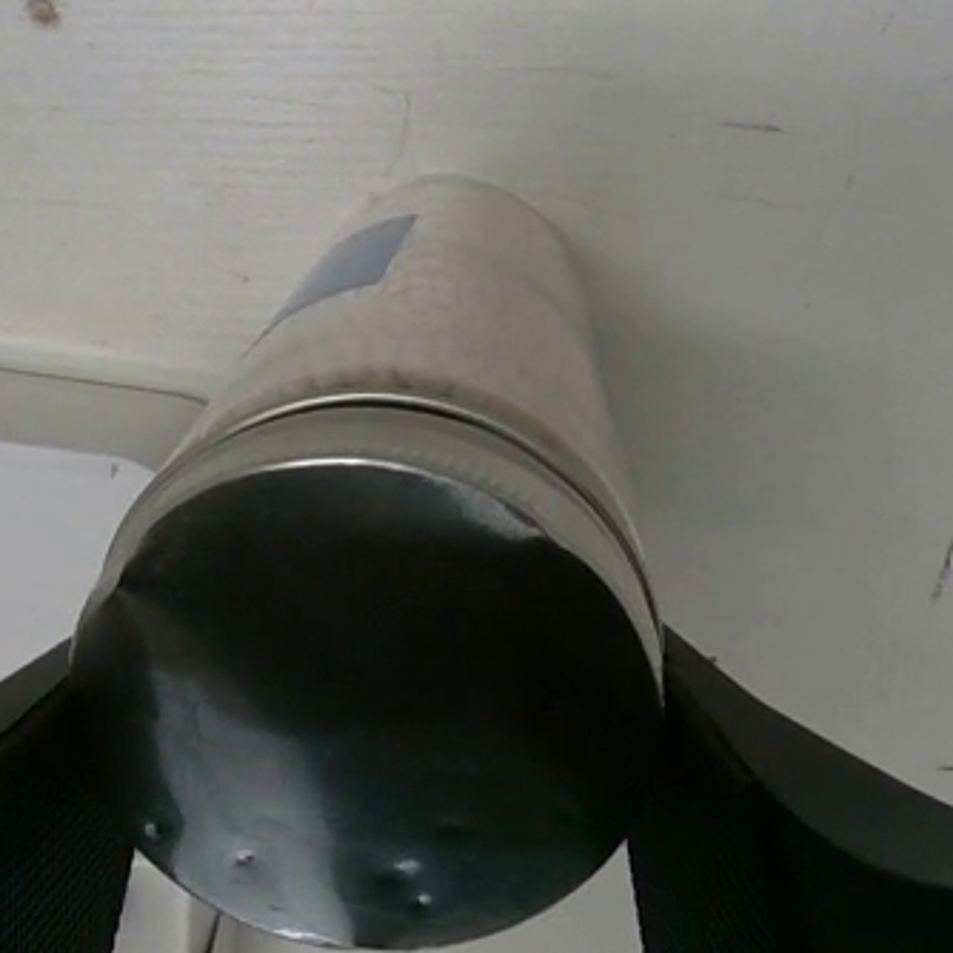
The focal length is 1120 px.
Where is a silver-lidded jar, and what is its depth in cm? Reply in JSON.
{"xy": [366, 646], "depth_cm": 10.5}
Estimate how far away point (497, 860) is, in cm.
11.3
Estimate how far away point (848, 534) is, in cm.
25.2
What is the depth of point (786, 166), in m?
0.220
